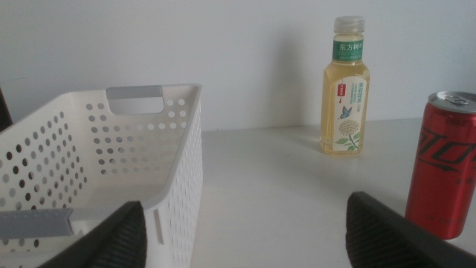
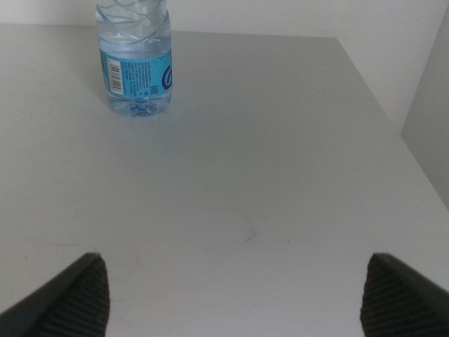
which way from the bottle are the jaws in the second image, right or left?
Right.
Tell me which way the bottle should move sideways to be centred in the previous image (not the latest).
Left.
